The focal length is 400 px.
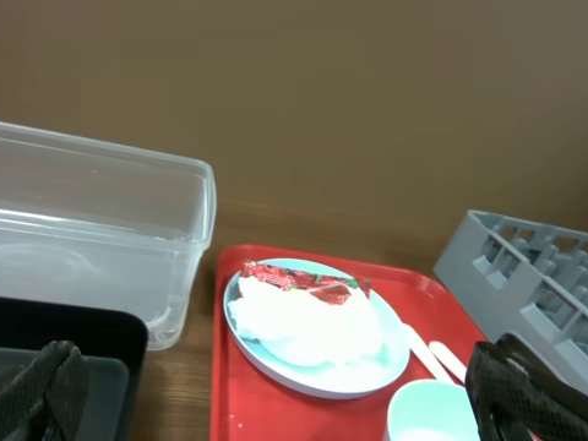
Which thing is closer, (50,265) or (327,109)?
(50,265)

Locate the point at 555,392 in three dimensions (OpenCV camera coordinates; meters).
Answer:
(0.045, 0.030, 0.069)

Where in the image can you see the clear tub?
[45,239]

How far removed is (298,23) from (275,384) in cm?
45.1

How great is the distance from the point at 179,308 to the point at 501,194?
0.615 m

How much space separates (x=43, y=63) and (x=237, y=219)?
1.070ft

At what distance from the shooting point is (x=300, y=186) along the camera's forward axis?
64.4 cm

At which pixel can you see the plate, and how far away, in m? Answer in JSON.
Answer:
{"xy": [337, 381], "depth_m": 0.340}

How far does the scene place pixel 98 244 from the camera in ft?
0.890

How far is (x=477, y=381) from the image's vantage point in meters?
0.092

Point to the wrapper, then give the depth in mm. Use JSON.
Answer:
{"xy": [301, 282], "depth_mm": 410}

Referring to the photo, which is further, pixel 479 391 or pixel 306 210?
pixel 306 210

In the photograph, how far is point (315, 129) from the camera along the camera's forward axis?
604mm

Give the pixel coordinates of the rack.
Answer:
(571, 294)

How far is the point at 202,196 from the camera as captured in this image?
0.399 metres

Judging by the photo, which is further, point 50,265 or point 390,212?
point 390,212

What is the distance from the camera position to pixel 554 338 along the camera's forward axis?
15.90 inches

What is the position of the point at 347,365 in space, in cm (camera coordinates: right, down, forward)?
(4.8, 13.2, 36.3)

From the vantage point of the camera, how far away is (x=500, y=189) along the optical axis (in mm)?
709

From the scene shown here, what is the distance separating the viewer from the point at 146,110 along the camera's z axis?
1.809ft

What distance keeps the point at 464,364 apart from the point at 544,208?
1.538 ft
